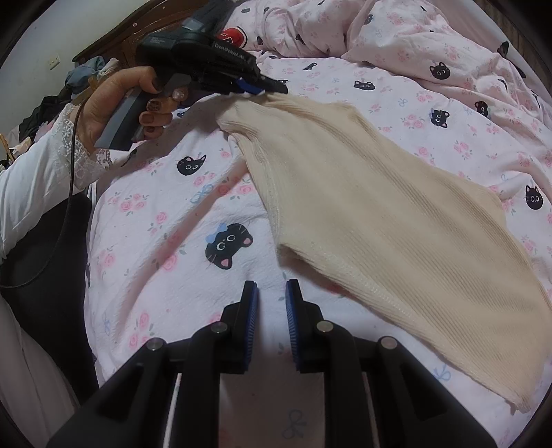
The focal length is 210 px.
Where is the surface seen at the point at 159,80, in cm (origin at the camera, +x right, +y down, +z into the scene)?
(-11.1, -15.2, 15.1)

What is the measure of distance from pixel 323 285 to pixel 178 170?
16.7cm

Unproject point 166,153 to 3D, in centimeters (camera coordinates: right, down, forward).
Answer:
(-11.9, -9.0, 21.2)

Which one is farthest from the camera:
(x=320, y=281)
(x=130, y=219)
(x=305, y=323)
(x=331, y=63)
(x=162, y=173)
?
(x=331, y=63)

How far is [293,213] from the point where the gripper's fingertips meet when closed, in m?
0.05

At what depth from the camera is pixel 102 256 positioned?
138mm

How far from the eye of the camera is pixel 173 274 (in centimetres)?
12.8

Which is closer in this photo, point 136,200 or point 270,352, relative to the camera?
point 270,352

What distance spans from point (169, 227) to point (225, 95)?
8.90 inches

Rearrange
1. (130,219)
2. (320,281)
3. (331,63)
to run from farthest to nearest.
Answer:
(331,63), (130,219), (320,281)

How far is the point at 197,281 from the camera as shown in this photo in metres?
0.12

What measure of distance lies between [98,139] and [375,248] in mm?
258

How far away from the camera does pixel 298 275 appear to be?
4.59 inches

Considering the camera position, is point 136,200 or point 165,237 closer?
point 165,237

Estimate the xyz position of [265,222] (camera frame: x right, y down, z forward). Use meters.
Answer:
(-0.003, -0.006, 0.141)

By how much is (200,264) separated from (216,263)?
0.036ft

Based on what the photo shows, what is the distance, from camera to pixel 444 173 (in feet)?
0.42

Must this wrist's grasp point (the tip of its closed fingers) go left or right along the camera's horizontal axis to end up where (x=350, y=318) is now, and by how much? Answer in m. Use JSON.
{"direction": "right", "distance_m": 0.041}

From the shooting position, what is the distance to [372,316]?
98mm

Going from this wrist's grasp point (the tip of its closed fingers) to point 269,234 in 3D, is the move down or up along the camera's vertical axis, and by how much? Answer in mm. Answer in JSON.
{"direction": "up", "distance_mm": 35}

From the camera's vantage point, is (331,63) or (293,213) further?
(331,63)

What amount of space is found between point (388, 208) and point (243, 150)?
0.419 ft

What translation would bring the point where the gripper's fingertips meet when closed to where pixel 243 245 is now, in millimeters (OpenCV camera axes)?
(-18, -28, 4)

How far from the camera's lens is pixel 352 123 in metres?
0.17

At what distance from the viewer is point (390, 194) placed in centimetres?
13.3

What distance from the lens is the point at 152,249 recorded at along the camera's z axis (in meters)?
0.13

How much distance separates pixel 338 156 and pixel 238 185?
83mm
